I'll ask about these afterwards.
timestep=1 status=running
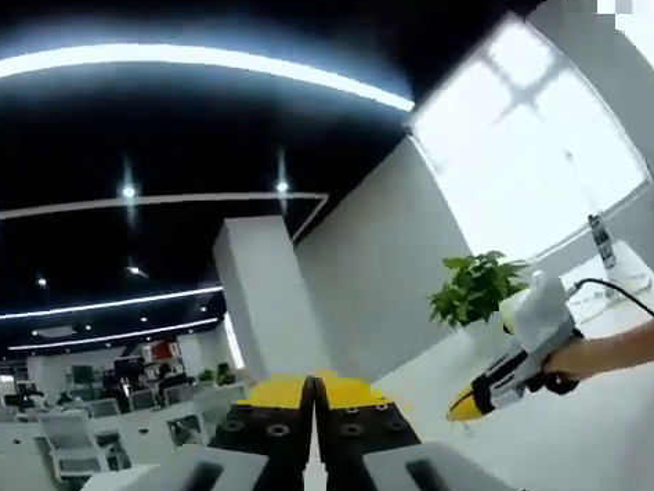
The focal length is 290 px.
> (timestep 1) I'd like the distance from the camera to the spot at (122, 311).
4.25m.
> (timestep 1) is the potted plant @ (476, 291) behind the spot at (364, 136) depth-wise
No.
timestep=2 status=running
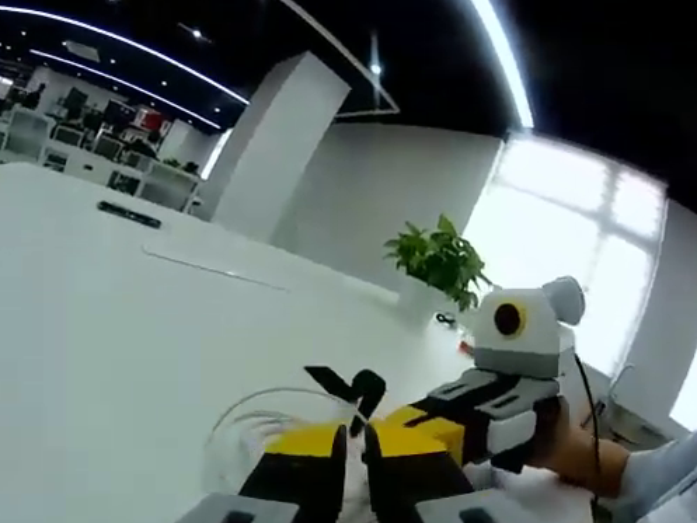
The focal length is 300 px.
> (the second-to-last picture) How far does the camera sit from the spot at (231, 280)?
2.96m.
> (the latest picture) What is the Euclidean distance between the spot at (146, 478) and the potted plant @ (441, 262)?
0.89m.
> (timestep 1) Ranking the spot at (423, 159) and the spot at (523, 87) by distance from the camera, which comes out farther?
The spot at (423, 159).
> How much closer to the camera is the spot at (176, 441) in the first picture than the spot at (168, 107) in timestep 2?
2.97m.
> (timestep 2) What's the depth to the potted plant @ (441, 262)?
0.88m.
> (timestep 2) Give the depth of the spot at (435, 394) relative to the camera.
0.18m.
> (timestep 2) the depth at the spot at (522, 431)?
0.12m.
